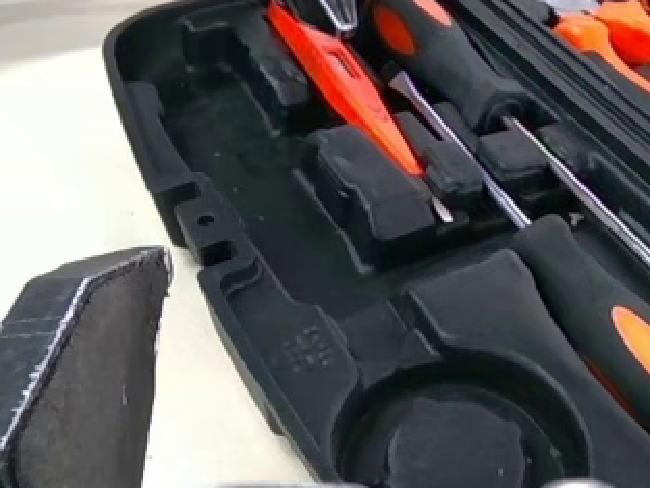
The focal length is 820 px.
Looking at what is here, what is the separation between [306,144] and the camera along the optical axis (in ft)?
0.88

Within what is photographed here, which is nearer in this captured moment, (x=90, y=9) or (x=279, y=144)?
(x=279, y=144)

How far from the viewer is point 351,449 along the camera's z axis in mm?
183

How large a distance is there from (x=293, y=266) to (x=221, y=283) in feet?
0.10

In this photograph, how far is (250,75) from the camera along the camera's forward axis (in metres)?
0.29

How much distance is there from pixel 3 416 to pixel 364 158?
0.20 metres

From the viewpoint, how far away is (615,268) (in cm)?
22.4

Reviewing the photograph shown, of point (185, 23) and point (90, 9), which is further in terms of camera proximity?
point (90, 9)

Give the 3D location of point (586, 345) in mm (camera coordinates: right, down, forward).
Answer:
(66, 26, 204)

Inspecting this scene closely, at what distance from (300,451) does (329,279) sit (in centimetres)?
6.6

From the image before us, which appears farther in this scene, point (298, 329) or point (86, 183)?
point (86, 183)

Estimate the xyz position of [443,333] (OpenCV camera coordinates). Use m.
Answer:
(0.030, 0.022, 0.204)

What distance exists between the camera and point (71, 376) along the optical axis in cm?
7.0

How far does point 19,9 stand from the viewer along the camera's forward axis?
1.185 feet

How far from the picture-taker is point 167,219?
0.24 m

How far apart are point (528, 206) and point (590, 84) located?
0.06 metres

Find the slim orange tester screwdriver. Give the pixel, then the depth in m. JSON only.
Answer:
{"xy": [349, 90], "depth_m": 0.271}

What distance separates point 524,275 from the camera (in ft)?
0.71
